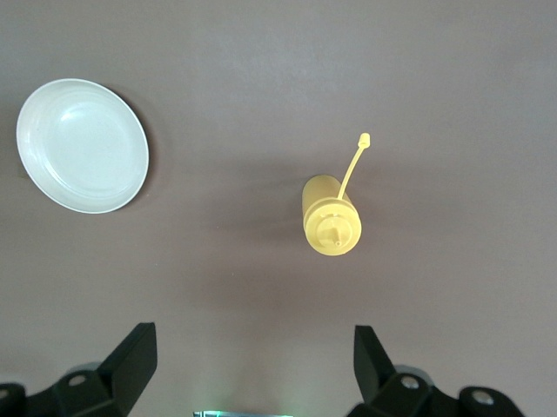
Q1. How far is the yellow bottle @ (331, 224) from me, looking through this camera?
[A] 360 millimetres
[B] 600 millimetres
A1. [A]

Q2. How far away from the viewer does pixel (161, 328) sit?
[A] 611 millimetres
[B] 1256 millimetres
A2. [A]

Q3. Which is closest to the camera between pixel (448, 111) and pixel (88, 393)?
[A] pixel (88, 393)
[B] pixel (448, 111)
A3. [A]

